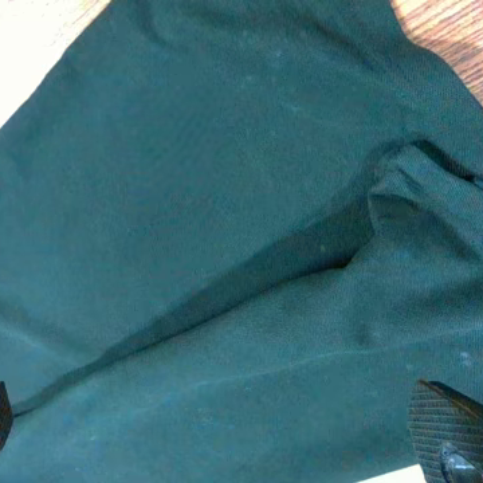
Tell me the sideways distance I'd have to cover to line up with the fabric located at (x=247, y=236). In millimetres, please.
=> right by 20 millimetres
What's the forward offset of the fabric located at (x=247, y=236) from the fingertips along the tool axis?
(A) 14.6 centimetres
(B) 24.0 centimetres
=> A
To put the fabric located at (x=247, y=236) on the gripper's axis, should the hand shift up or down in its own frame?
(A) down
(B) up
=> A
